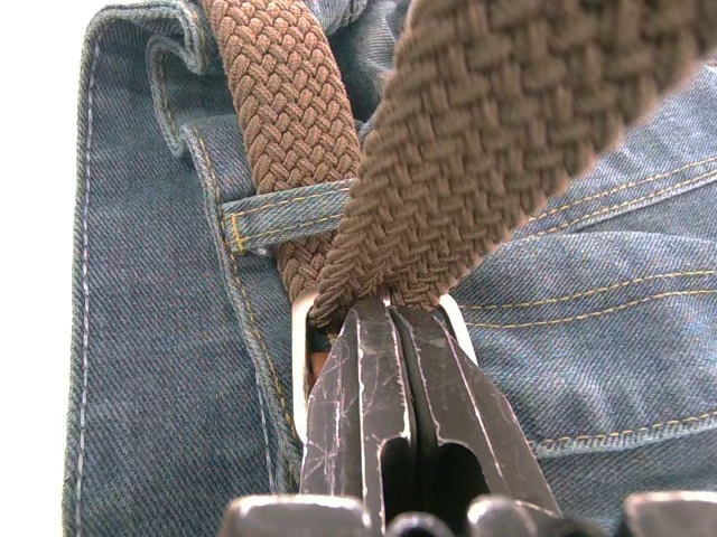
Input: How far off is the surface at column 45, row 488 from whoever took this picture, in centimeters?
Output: 9.5
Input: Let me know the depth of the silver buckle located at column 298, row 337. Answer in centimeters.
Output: 9.8
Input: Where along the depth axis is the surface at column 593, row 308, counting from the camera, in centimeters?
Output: 11.8
